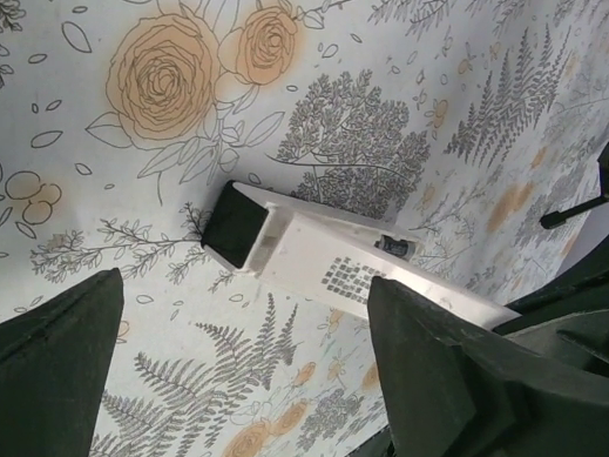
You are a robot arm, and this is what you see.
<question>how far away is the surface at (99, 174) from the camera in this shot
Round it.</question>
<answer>15 centimeters</answer>
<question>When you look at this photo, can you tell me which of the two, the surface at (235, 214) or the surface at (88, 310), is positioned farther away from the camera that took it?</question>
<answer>the surface at (235, 214)</answer>
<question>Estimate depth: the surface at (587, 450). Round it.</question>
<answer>6 centimeters</answer>
